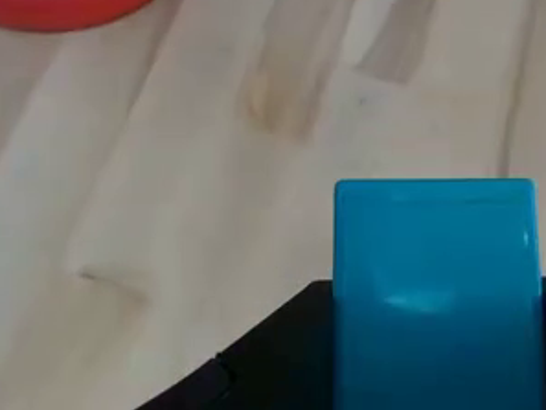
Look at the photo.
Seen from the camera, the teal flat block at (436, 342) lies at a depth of 8.8 cm.
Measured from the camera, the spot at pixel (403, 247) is 9.3 cm away.
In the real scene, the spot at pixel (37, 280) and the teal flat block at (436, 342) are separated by 23.9 cm, point to point.
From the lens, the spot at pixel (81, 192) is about 30.3 cm away.
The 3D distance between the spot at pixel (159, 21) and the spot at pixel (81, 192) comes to 9.9 cm.
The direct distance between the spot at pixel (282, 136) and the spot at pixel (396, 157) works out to 5.9 cm.
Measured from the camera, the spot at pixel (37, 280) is 29.0 cm away.
